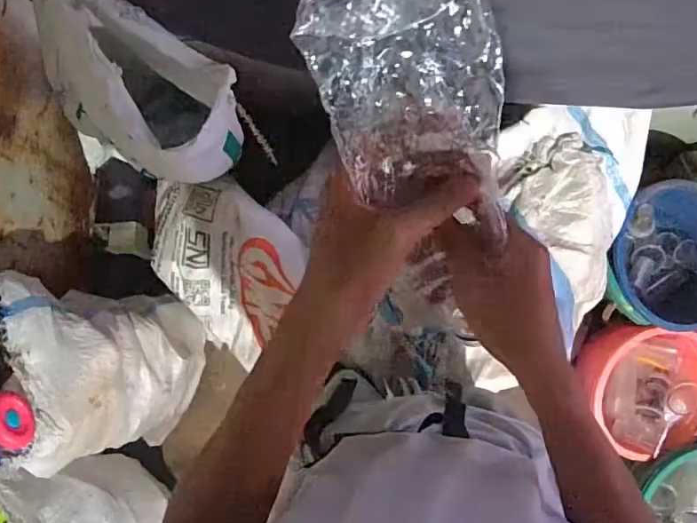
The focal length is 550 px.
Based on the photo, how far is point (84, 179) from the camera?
136.2 centimetres

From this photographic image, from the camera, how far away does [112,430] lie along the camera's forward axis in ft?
3.557

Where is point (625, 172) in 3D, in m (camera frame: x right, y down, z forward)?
(0.554, -0.180, 0.989)

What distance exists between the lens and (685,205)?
114.0cm

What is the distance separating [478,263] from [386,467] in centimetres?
18.1

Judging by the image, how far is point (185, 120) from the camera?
4.098ft

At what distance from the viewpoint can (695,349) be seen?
1138mm

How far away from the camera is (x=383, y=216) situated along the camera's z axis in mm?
340

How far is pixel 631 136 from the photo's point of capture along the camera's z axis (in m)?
0.946

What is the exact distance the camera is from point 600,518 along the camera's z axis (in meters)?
0.364

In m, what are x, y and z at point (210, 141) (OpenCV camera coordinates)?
(-0.214, -0.175, 0.795)

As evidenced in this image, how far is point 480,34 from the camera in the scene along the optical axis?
0.265m

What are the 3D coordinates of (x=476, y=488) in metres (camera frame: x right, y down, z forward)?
(0.083, 0.162, 0.355)
